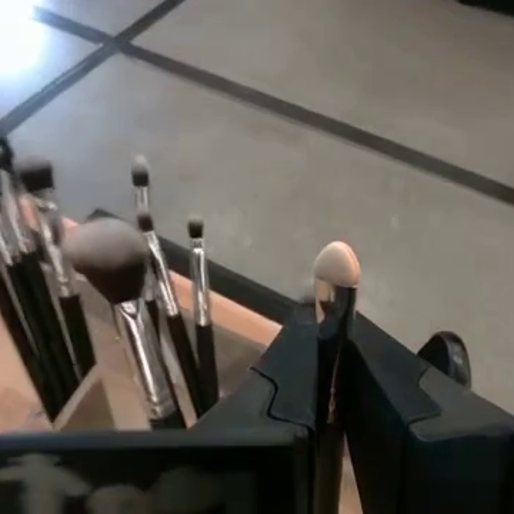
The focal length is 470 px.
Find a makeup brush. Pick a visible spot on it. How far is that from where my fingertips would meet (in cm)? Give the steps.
Where the fingertips would meet: at (334, 332), depth ≈ 10.9 cm
Makeup brush: at (33, 170), depth ≈ 15.5 cm
Ahead = object depth - fingertip depth = 15.5 - 10.9 = 4.6 cm
Right of the fingertips ≈ -9.7 cm
Down from the fingertips ≈ -4.6 cm
Distance = √(ahead² + right² + down²) = √(4.6² + (-9.7)² + (-4.6)²) = 11.7 cm
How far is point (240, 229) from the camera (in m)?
1.338
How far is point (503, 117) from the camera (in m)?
1.683
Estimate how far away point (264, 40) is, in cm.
184.7
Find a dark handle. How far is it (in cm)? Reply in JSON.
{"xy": [72, 307], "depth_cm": 17.5}
